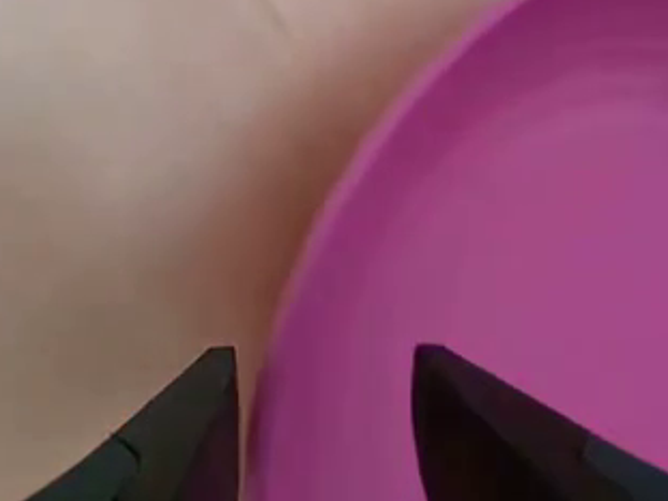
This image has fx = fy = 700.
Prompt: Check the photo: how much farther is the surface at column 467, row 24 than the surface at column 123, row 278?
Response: 2.5 centimeters.

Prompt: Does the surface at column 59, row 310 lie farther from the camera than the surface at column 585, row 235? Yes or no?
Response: No.

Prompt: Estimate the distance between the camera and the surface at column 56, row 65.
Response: 10.6 centimeters.

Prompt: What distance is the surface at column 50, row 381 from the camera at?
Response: 11.0 centimeters.

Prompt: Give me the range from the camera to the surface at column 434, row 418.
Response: 9.4 centimeters.

